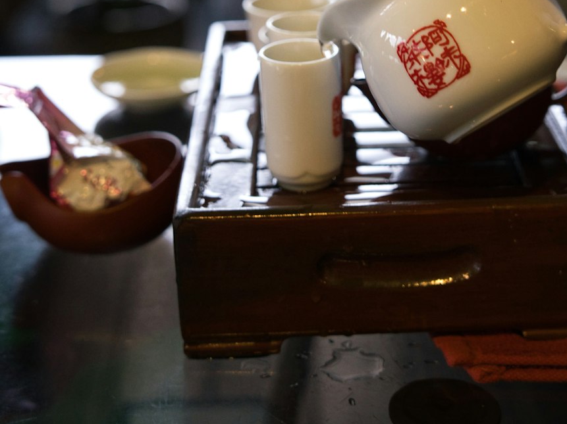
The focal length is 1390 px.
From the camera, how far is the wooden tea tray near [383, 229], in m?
Somewhere near 0.526 m.
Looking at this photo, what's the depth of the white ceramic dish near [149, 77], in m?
The camera is 0.827 m from the white ceramic dish near [149, 77].
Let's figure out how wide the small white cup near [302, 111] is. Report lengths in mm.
I'd put it at 30 mm.
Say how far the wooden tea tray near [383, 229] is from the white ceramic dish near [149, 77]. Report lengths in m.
About 0.330 m apart.
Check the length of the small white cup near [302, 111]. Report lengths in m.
I'd put the small white cup near [302, 111] at 0.059 m.
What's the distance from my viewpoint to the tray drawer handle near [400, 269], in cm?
Close to 53.7 cm.
